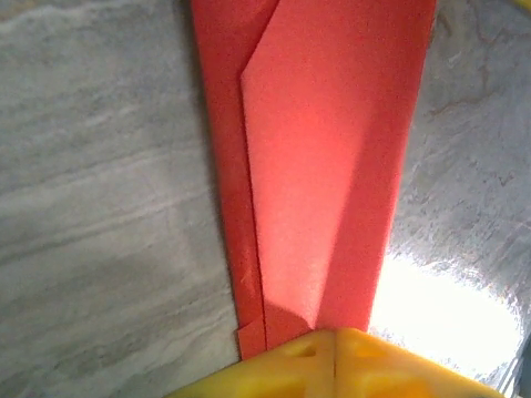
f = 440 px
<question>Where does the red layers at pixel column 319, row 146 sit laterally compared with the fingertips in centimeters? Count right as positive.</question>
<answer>-0.2</answer>
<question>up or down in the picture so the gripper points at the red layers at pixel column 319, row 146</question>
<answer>up</answer>
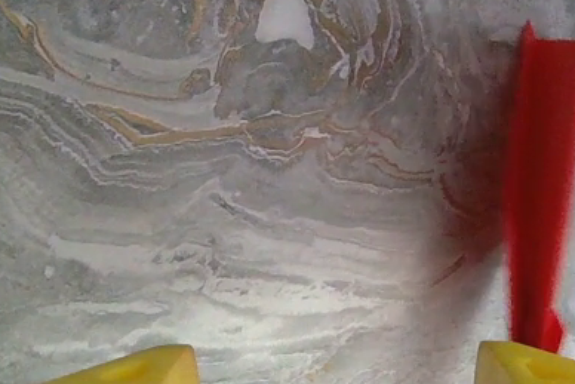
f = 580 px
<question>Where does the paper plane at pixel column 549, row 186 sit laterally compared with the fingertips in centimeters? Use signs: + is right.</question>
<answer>+9.4</answer>
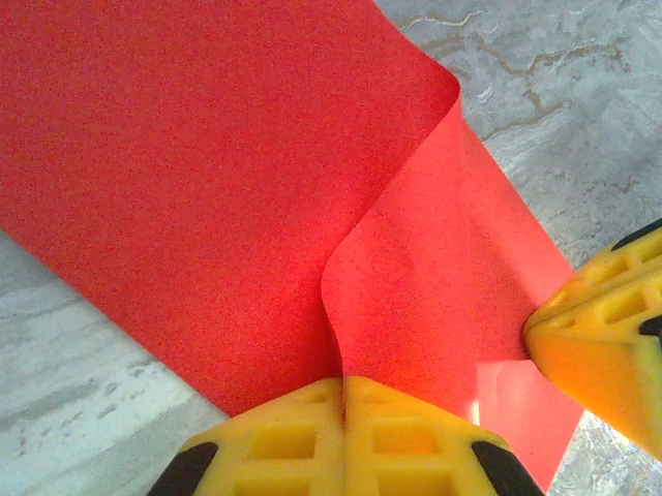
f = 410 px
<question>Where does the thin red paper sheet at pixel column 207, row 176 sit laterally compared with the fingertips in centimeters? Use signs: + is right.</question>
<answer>-2.9</answer>
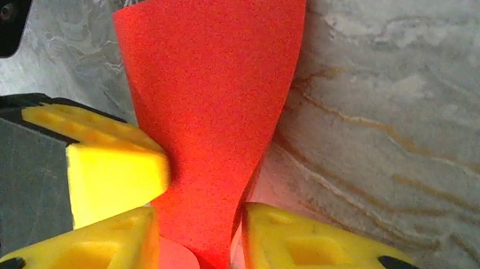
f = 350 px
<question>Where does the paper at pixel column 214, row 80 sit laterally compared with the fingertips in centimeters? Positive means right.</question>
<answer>+0.4</answer>
